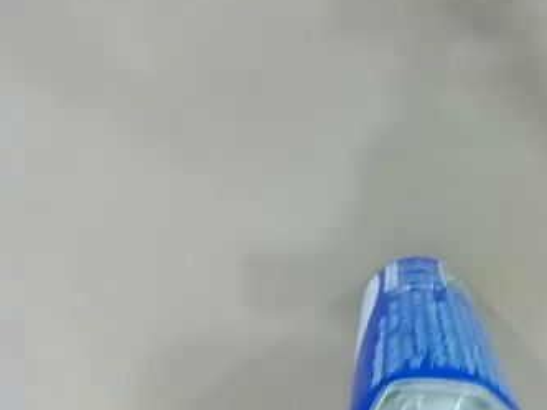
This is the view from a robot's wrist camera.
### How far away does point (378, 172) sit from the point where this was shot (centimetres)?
Roughly 26.7 centimetres.

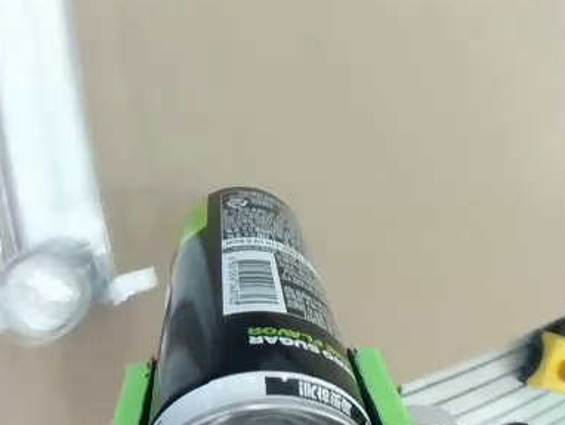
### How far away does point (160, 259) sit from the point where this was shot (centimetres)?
Roughly 44.8 centimetres.

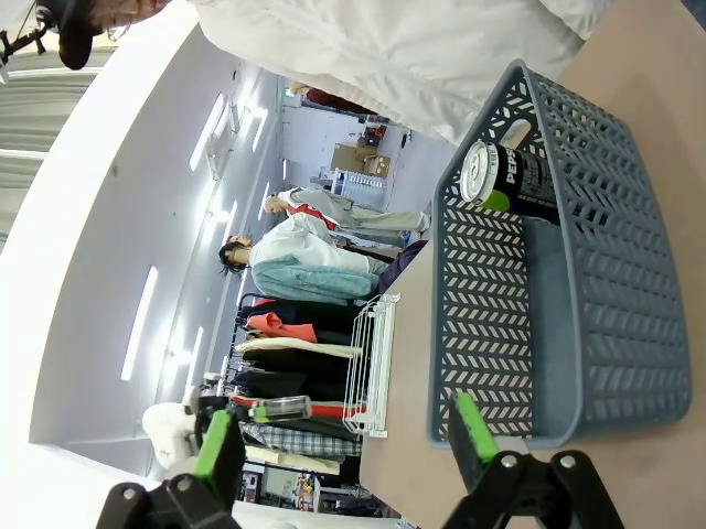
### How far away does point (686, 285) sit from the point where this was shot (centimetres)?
Roughly 25.3 centimetres.

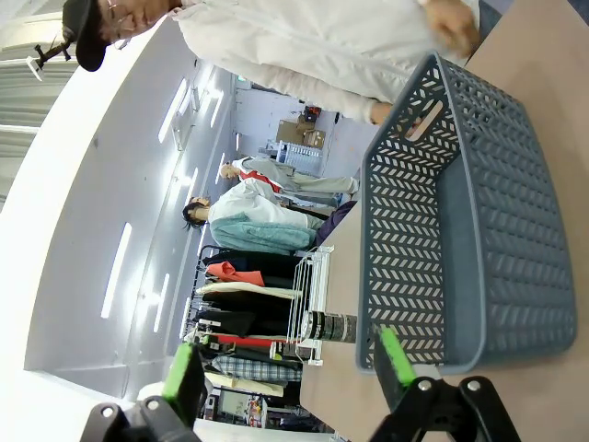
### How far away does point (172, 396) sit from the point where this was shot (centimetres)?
Roughly 9.8 centimetres.

